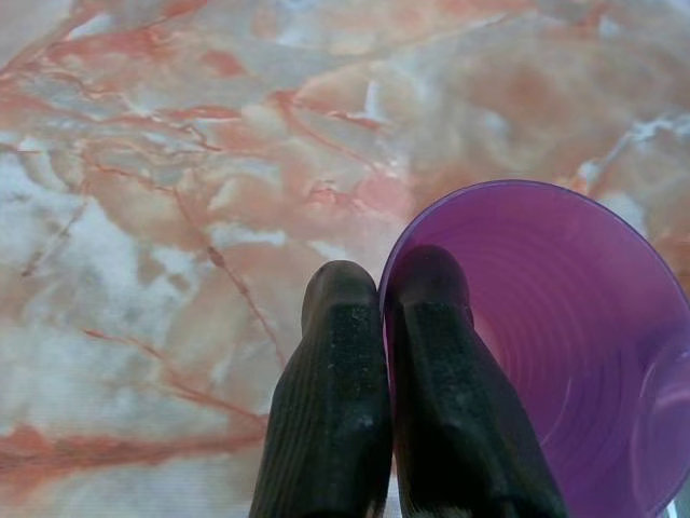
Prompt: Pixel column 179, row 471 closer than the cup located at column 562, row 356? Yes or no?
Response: no

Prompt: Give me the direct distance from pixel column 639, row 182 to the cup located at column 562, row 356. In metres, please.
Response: 0.176 m

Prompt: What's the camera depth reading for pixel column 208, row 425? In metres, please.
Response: 0.171 m

